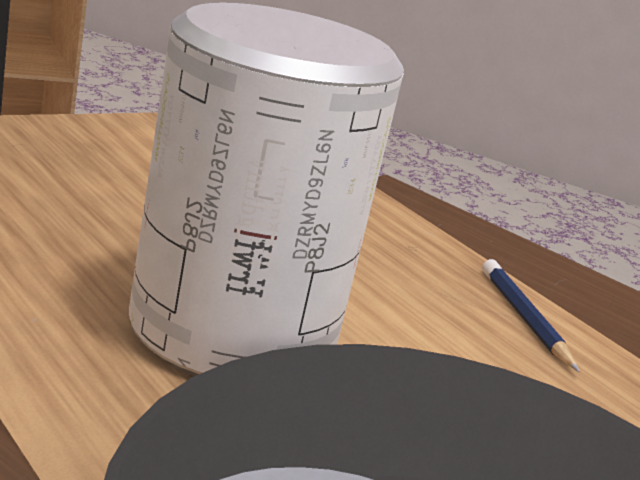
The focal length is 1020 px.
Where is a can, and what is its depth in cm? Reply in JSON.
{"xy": [258, 182], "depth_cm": 29.9}
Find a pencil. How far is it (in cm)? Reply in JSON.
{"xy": [529, 312], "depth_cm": 41.6}
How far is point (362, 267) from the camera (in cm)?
43.6
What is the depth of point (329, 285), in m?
0.326
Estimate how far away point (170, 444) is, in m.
0.264
